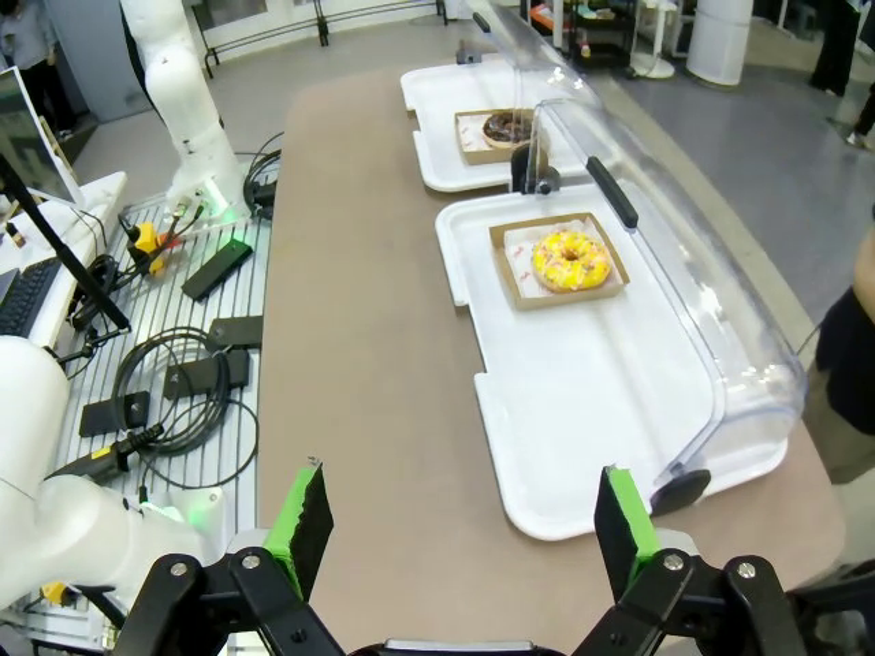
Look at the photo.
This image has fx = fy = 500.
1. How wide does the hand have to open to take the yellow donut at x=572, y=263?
0.093 metres.
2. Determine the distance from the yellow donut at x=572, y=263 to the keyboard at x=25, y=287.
1.127 metres.
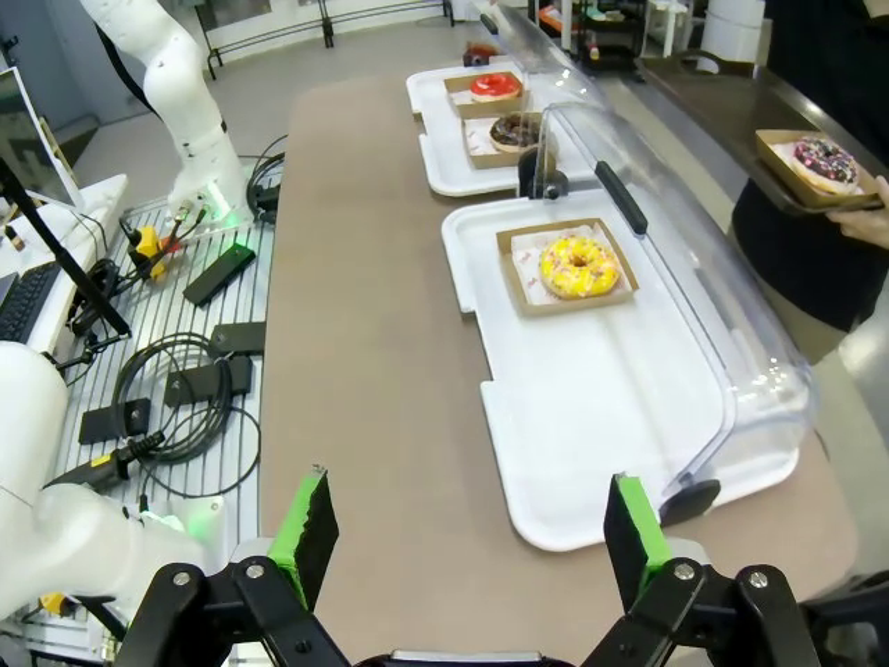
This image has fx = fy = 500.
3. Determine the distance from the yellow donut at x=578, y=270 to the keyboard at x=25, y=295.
1.108 metres.
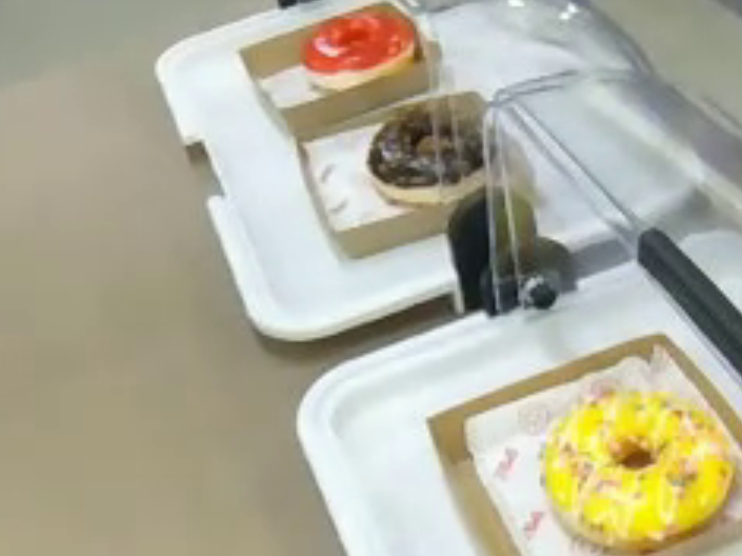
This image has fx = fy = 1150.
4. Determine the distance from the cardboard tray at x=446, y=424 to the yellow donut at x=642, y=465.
0.105 metres.
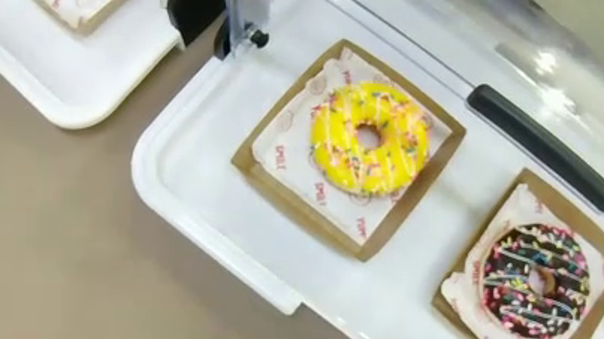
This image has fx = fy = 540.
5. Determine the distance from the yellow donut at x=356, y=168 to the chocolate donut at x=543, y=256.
0.164 metres.
